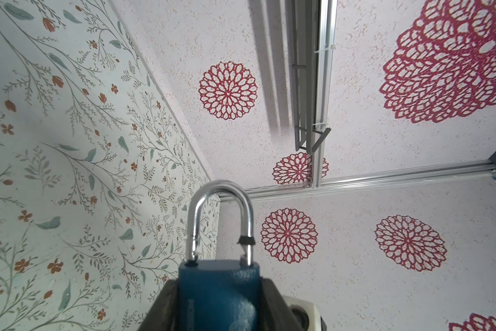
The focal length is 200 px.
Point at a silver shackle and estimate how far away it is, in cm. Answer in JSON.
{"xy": [214, 187], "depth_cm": 9.7}
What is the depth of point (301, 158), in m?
0.738
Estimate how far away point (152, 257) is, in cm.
42.5
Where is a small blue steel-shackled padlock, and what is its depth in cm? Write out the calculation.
Position in the image: (218, 285)
Edges: (179, 268), (259, 268)
Size in the image = 259 - 179 = 80 px
True size: about 3.7 cm
Distance from the camera = focal length * true size / size in the image = 200 * 3.7 / 80 = 9.2 cm
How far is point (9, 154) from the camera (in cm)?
22.1
